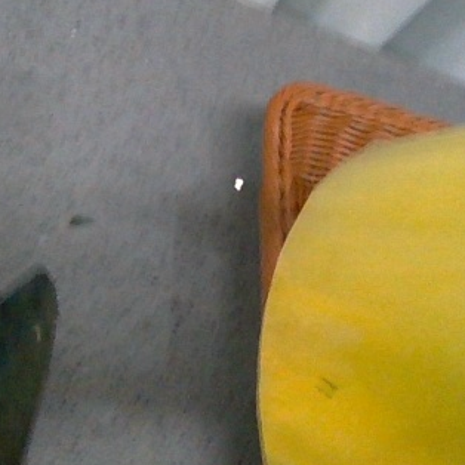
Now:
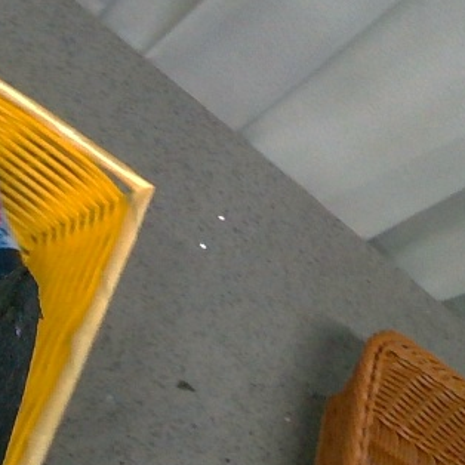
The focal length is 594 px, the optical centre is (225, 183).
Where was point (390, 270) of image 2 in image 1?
[307, 29]
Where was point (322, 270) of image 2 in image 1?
[221, 52]
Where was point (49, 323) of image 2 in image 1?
out of view
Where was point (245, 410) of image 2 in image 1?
[163, 223]
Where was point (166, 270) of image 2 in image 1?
[19, 106]
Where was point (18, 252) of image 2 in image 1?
out of view
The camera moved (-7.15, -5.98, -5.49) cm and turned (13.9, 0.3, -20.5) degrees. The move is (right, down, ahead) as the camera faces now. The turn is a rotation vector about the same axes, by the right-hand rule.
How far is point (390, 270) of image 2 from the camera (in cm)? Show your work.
In image 1: (307, 29)
Lens distortion: small
Without the rotation = (307, 29) rotated by (-13.9, -0.3, 20.5) degrees = (324, 210)
Parallax in x = 324 - 390 = -66 px
Pixels from centre = 324 - 225 = 99 px
Depth = (focal length × move right - pixels from centre × move ahead) / parallax = (594 × (-7.15) - 99 × (-5.49)) / (-66) = (-4247.1 - (-543.51)) / (-66) = -3703.59 / (-66) = 56.1 cm
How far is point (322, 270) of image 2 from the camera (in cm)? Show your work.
In image 1: (221, 52)
Lens distortion: small
Without the rotation = (221, 52) rotated by (-13.9, -0.3, 20.5) degrees = (238, 201)
Parallax in x = 238 - 322 = -84 px
Pixels from centre = 238 - 225 = 13 px
Depth = (focal length × move right - pixels from centre × move ahead) / parallax = (594 × (-7.15) - 13 × (-5.49)) / (-84) = (-4247.1 - (-71.37)) / (-84) = -4175.73 / (-84) = 49.7 cm
